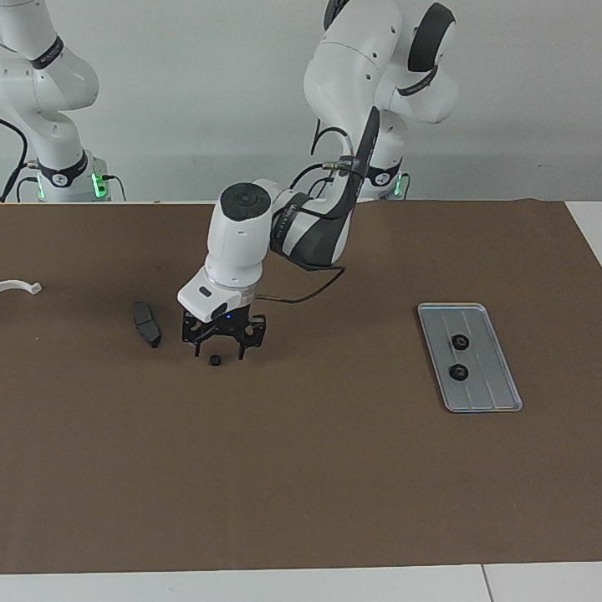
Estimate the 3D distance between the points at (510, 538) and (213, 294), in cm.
61.0
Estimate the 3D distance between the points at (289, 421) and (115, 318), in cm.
40.3
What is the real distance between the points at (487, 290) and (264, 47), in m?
1.006
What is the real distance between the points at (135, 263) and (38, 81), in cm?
43.1
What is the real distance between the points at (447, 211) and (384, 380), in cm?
50.8
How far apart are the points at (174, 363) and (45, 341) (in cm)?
25.9
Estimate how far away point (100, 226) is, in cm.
119.9
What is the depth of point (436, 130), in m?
1.857
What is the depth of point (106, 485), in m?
0.848
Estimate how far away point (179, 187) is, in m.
2.035
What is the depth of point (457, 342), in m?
1.016
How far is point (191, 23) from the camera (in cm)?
151.7
